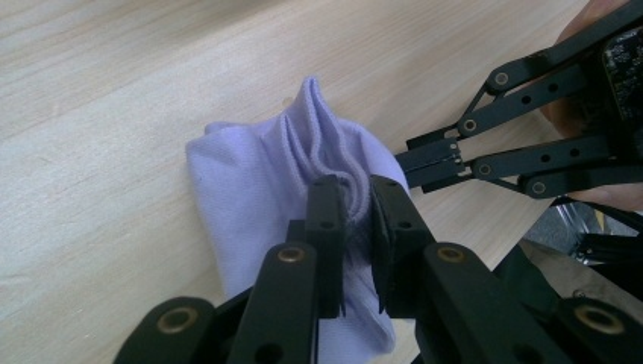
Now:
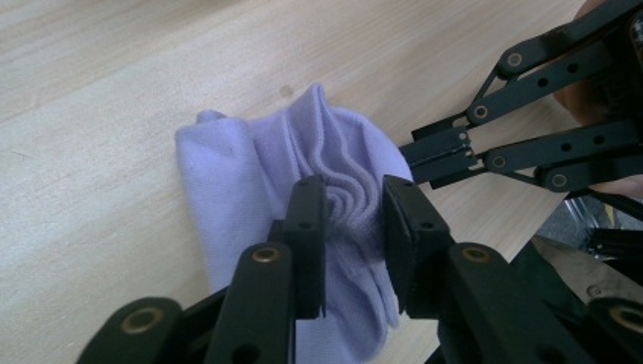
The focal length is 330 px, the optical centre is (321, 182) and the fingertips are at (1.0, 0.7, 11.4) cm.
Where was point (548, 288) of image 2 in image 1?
[532, 291]
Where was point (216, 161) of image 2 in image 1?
[220, 170]
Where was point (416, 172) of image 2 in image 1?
[409, 177]
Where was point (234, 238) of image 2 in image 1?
[241, 242]
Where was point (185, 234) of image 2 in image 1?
[193, 235]
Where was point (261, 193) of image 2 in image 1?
[265, 196]
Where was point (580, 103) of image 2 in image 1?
[561, 118]
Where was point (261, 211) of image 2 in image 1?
[266, 214]
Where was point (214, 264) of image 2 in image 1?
[225, 266]
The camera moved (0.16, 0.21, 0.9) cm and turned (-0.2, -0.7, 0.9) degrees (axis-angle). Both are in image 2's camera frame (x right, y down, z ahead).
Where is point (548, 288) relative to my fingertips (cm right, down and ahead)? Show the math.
Same point in image 1: (532, 291)
Lens distortion: small
Without the rotation = (532, 291) rotated by (0.2, 0.7, -0.9) degrees = (539, 287)
Shift in x = 539 - 548 = -9 px, too small to triangulate
Depth ≈ 28.5 cm
Right of the camera ≈ 19.8 cm
Down from the camera ≈ 9.3 cm
Offset = (right, down, depth) - fingertips = (19.8, 9.3, 28.5) - (1.0, 0.7, 11.4) = (18.8, 8.6, 17.1) cm
Between the fingers? no
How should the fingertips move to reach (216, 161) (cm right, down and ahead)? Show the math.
Same point in image 1: (220, 170)
Lens distortion: small
Without the rotation = (220, 170) rotated by (0.2, 0.7, -0.9) degrees = (224, 170)
Shift in y = 170 - 161 = 9 px, too small to triangulate
Depth ≈ 10.2 cm
Right of the camera = (x - centre x) × depth / focal length = (216 - 321) × 10.2 / 330 = -3.2 cm
Down from the camera = (y - centre y) × depth / focal length = (161 - 182) × 10.2 / 330 = -0.6 cm
Offset = (right, down, depth) - fingertips = (-3.2, -0.6, 10.2) - (1.0, 0.7, 11.4) = (-4.2, -1.3, -1.2) cm
Between the fingers? maybe
